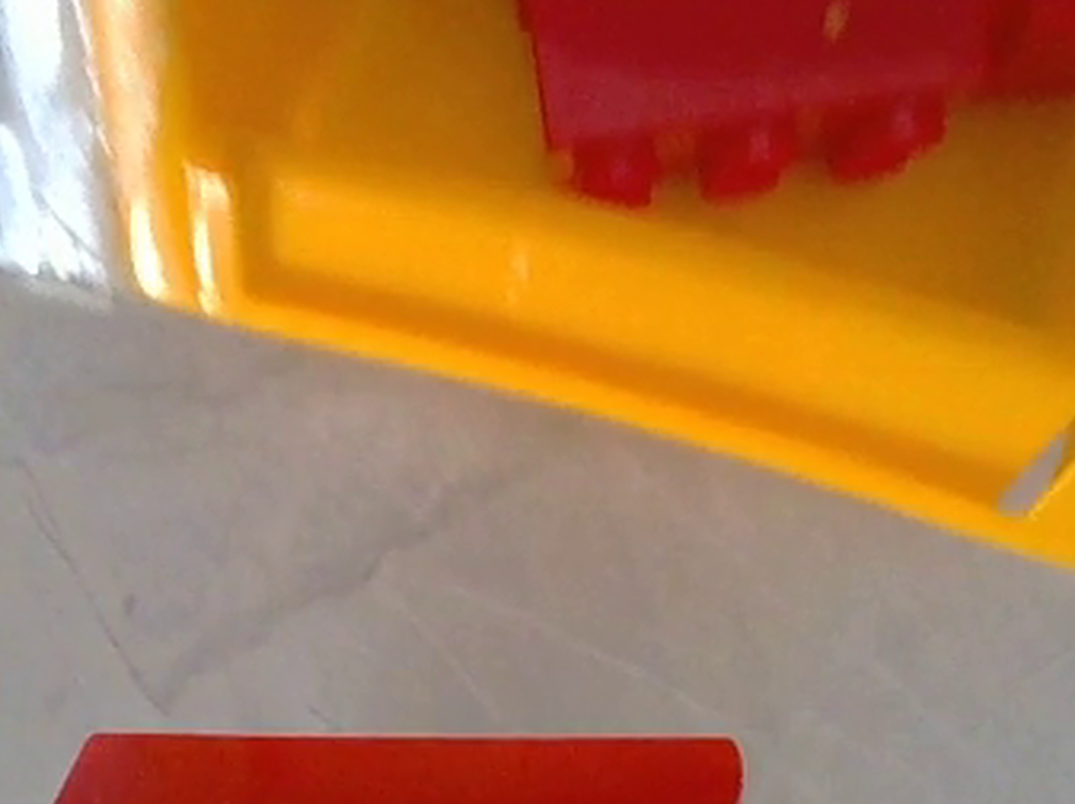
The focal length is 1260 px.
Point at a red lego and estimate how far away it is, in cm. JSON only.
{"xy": [843, 33], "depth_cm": 13.6}
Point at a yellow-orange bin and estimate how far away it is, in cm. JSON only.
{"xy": [1041, 342], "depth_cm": 12.5}
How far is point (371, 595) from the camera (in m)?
0.181
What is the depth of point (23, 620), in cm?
19.0
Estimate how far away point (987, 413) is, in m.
0.129
